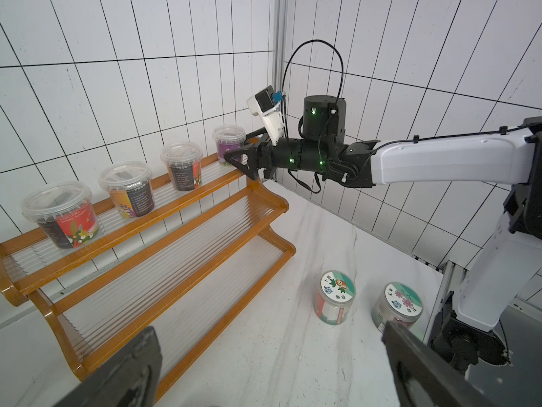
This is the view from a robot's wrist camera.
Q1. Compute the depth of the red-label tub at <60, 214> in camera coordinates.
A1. 10.6 inches.

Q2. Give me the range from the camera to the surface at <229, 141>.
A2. 18.1 inches.

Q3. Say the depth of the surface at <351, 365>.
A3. 18.7 inches.

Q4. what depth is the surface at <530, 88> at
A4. 18.7 inches.

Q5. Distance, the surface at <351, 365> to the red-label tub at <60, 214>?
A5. 21.8 inches.

